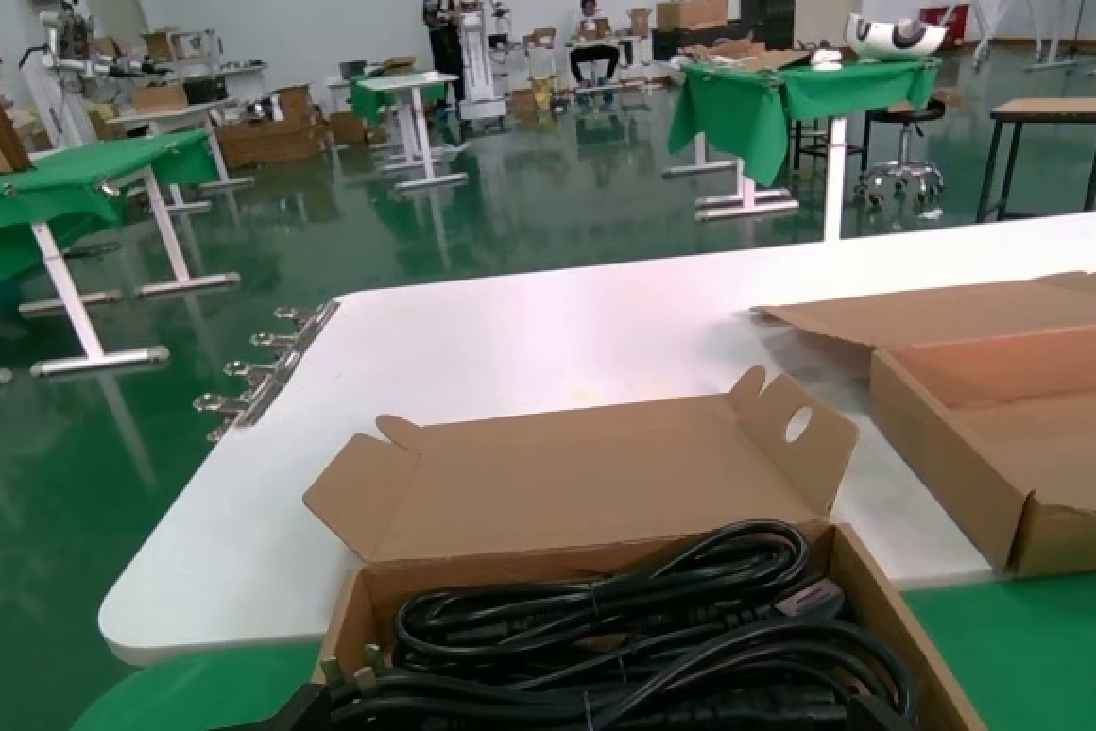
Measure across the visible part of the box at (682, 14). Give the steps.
Actual size ≈ 44.7 cm
Endpoints: (655, 17), (725, 11)
Apparent size = sqrt((725 - 655)^2 + (17 - 11)^2) = 70 px
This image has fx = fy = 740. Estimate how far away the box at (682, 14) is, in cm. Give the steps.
Distance from the camera = focal length * actual size / apparent size = 740 * 44.7 / 70 = 472.5 cm
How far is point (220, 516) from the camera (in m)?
0.513
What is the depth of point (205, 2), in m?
6.371
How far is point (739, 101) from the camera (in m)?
2.847
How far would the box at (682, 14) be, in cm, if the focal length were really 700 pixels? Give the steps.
Distance from the camera = focal length * actual size / apparent size = 700 * 44.7 / 70 = 447.0 cm
